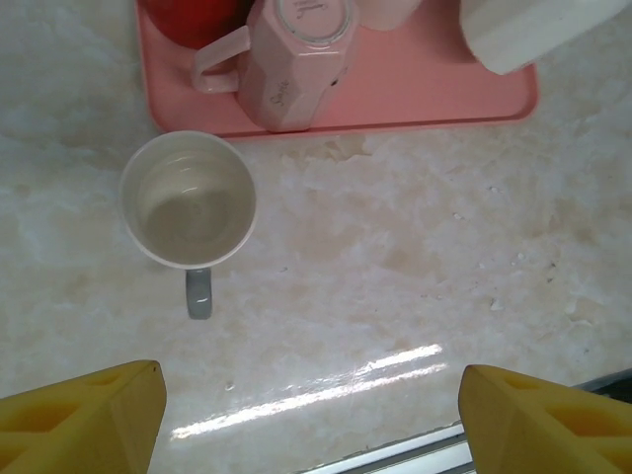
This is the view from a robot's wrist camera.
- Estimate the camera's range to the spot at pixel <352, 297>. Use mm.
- ~353 millimeters
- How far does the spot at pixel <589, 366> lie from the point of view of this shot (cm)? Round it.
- ~41 centimeters
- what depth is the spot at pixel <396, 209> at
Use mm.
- ~367 millimeters
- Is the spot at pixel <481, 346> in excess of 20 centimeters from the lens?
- yes
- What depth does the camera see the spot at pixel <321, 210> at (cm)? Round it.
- ~35 centimeters
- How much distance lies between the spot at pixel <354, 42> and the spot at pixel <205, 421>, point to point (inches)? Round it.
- ~12 inches
